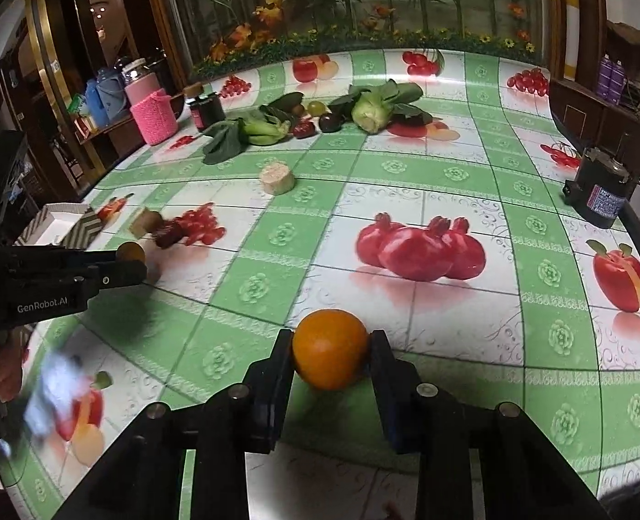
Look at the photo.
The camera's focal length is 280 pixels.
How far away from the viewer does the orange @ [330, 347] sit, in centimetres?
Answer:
The camera is 9.5 cm from the orange @ [330, 347].
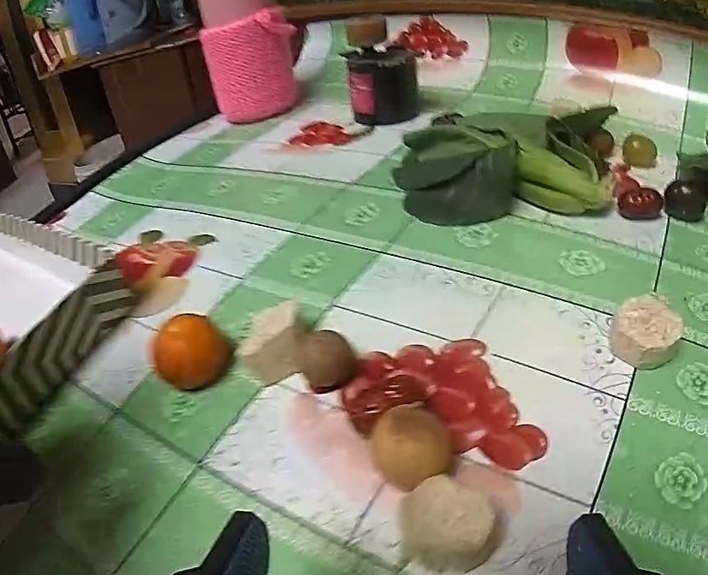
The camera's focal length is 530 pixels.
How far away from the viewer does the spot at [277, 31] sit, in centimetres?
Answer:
The camera is 44.0 cm from the spot at [277, 31].
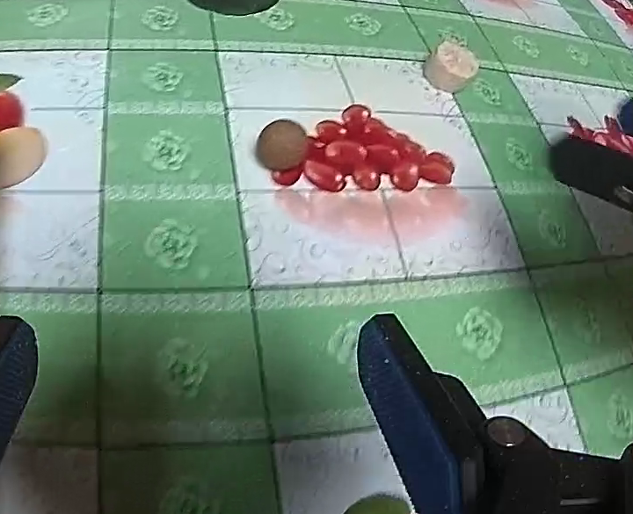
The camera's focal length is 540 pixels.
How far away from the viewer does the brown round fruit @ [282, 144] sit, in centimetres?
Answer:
The camera is 23.0 cm from the brown round fruit @ [282, 144].
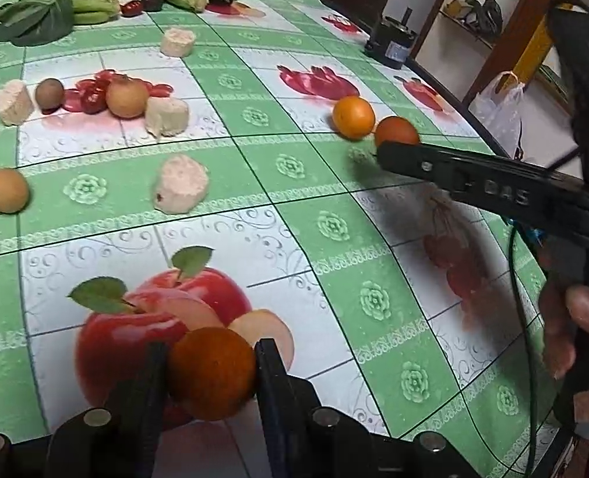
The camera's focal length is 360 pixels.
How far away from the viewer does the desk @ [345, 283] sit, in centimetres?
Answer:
The camera is 18.9 cm from the desk @ [345, 283].
